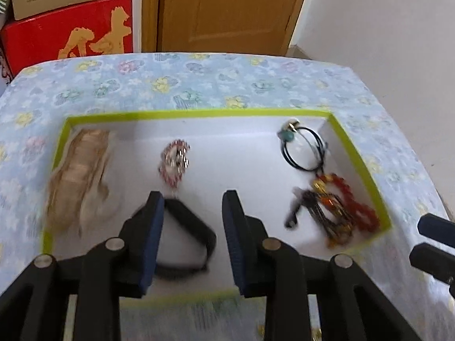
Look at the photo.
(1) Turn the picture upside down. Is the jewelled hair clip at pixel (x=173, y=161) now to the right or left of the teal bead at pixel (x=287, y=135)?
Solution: right
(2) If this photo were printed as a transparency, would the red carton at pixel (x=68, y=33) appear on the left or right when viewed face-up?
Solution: left
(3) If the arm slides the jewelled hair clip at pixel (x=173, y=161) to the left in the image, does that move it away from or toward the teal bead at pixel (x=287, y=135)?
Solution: away from
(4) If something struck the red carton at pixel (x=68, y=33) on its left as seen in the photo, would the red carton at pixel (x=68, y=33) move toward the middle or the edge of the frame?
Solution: the middle
